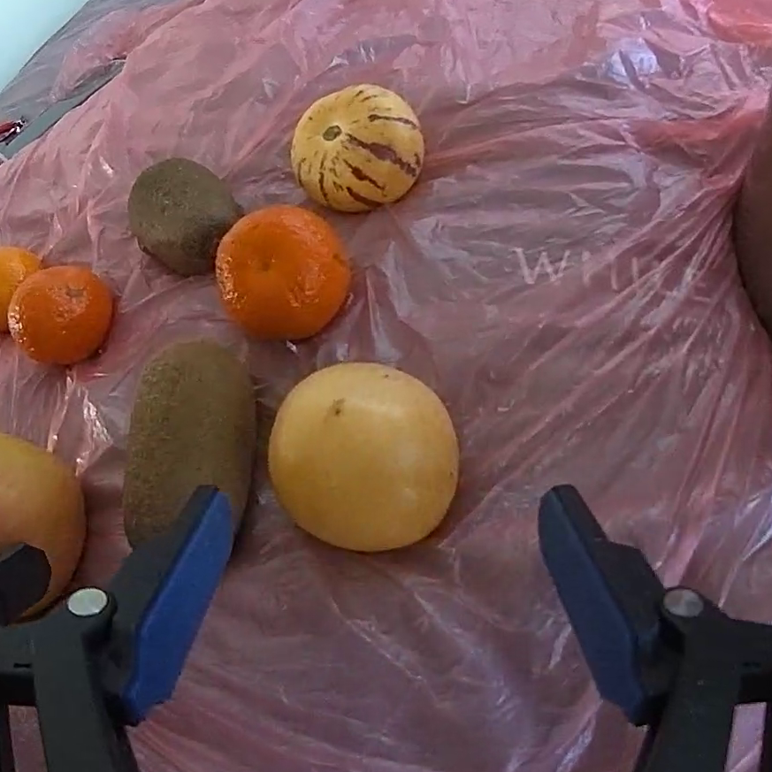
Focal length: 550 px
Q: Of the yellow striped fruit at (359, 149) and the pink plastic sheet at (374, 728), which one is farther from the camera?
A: The yellow striped fruit.
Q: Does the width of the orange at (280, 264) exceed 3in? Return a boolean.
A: False
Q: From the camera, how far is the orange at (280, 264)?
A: 6.7in.
